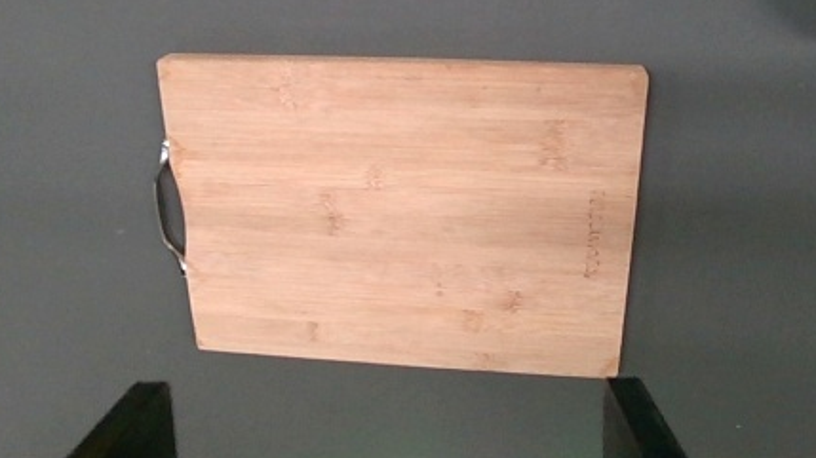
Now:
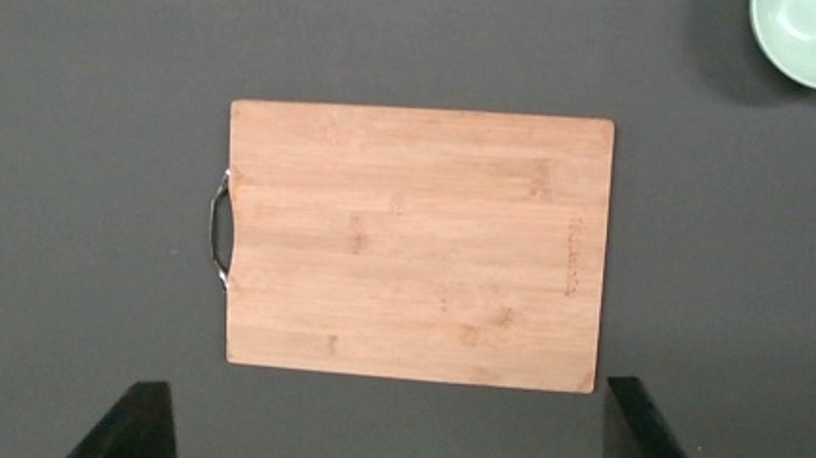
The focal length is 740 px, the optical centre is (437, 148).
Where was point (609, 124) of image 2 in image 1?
[642, 74]
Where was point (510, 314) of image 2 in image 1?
[518, 298]
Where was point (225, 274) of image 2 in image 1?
[181, 258]
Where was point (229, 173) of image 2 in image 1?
[167, 146]
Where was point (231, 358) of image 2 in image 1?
[201, 345]
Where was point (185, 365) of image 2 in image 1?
[154, 350]
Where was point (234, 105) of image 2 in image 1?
[161, 64]
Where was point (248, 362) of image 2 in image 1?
[220, 349]
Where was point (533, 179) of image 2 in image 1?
[543, 145]
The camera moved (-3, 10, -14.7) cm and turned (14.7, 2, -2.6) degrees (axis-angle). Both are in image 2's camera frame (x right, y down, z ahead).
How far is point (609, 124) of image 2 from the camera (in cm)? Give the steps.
Same point in image 1: (642, 74)
Lens distortion: small
With the camera's turn undone = (642, 74) rotated by (-14.7, -2, 2.6) degrees = (615, 274)
Shift in y = 274 − 124 = 150 px
Pixels from centre = 274 − 148 = 126 px
Depth = (focal length × move down − pixels from centre × move ahead) ÷ shift = (740 × 10 − 126 × (-14.7)) ÷ 150 = (7400 − (-1852.2)) ÷ 150 = 9252.2 ÷ 150 = 61.7 cm
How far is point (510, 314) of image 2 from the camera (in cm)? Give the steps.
Same point in image 1: (518, 298)
Lens distortion: small
With the camera's turn undone = (518, 298) rotated by (-14.7, -2, 2.6) degrees = (486, 514)
Shift in y = 514 − 314 = 200 px
Pixels from centre = 514 − 148 = 366 px
Depth = (focal length × move down − pixels from centre × move ahead) ÷ shift = (740 × 10 − 366 × (-14.7)) ÷ 200 = (7400 − (-5380.2)) ÷ 200 = 12780.2 ÷ 200 = 63.9 cm
